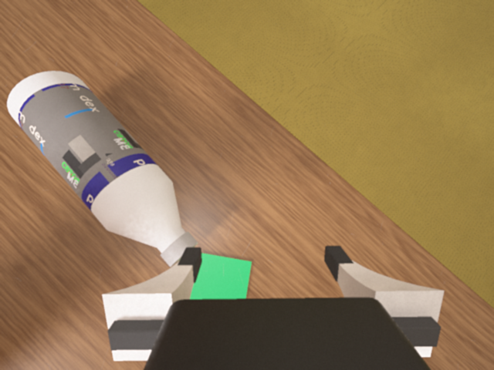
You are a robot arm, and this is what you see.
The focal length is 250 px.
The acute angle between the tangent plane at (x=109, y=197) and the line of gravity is 71°.
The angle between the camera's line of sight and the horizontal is 74°.
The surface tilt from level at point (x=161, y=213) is 37°.
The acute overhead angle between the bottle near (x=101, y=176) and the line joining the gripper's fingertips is 48°.
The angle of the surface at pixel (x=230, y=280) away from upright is 90°.
